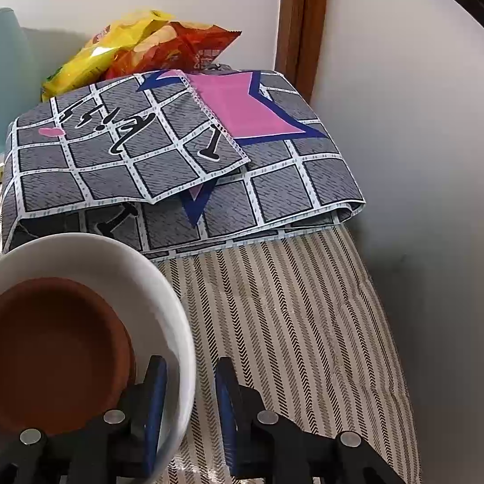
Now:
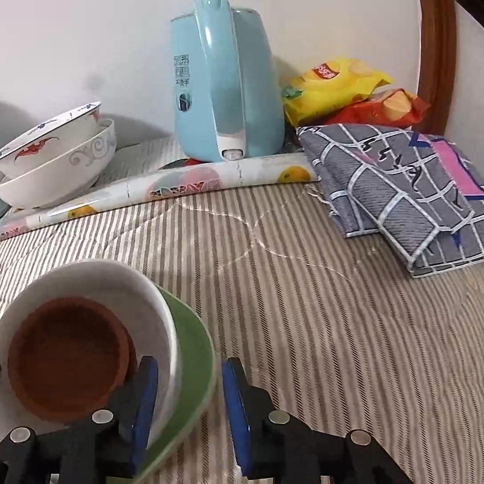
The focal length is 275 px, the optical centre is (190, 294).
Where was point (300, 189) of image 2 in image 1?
hidden
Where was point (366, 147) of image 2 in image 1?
[65, 117]
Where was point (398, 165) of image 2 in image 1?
[107, 124]
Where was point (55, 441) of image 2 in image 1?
on the gripper
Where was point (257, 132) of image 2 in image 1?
out of view
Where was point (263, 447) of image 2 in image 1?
on the gripper
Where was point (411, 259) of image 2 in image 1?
hidden
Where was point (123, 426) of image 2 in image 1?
on the gripper
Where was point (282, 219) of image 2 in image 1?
out of view
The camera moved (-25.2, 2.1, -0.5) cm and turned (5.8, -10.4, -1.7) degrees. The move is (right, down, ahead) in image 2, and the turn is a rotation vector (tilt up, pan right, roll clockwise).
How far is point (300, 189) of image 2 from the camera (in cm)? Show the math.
Match in image 1: hidden, so can't triangulate
Depth by eye ≈ 27.4 cm
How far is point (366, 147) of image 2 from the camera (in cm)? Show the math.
Match in image 1: (65, 117)
Lens distortion: too large to triangulate
Depth by eye ≈ 21.5 cm
